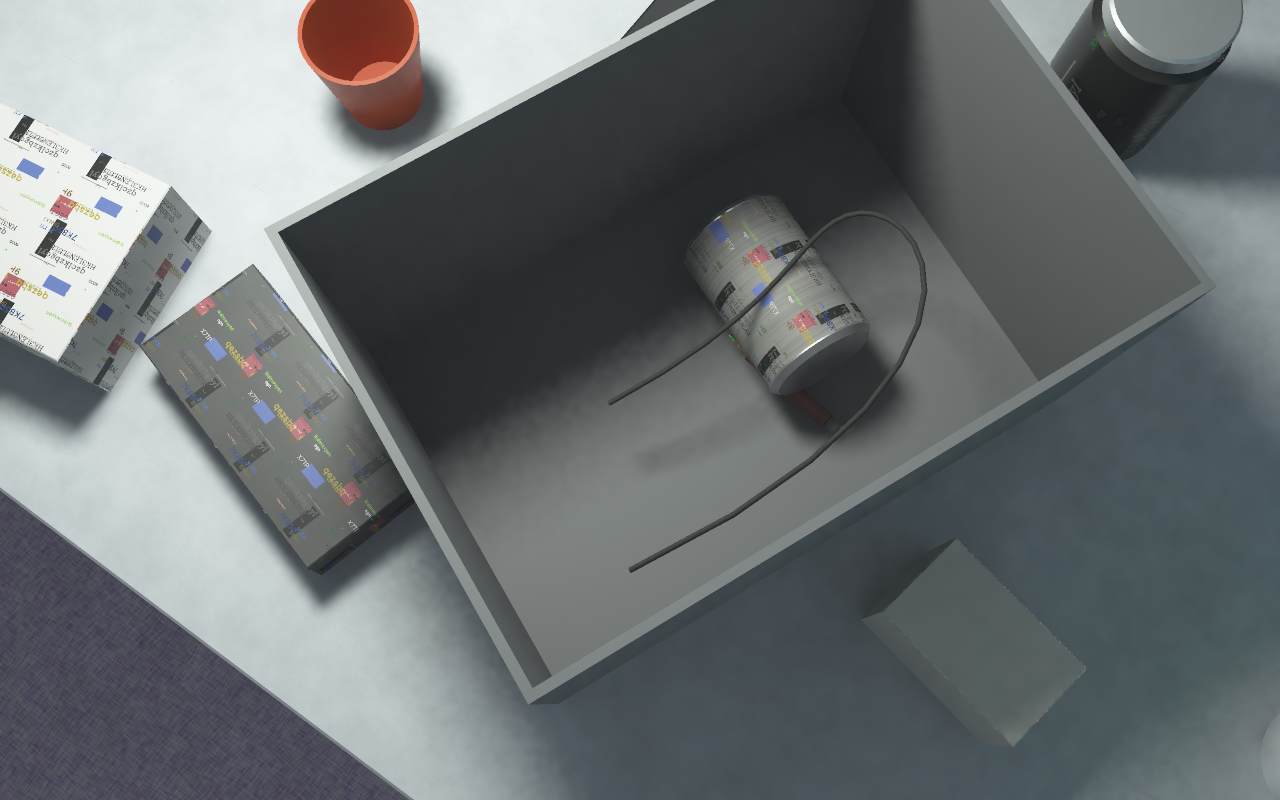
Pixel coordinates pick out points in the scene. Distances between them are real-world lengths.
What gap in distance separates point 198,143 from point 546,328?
27.9 centimetres

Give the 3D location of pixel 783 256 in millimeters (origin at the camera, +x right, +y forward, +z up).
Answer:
(87, 723, 87)

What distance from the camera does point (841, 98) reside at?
833 millimetres

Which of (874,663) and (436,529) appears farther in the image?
(874,663)

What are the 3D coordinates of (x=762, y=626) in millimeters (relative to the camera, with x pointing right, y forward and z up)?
(77, 747, -142)

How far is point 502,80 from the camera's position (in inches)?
33.06

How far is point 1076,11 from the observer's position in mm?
856

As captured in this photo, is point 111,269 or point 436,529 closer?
point 436,529

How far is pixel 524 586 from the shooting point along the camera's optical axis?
750 millimetres

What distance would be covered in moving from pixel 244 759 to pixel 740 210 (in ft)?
3.861

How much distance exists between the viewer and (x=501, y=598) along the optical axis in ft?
2.216

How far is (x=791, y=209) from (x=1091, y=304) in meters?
0.220

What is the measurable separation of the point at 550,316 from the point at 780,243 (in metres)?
0.165

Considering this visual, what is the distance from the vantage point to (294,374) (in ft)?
2.450

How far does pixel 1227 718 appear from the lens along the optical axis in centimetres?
73.5

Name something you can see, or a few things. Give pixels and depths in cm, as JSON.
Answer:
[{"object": "cup", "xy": [366, 54], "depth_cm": 82.7}, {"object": "can", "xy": [793, 311], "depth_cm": 71.2}]

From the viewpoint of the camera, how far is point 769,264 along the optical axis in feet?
2.367
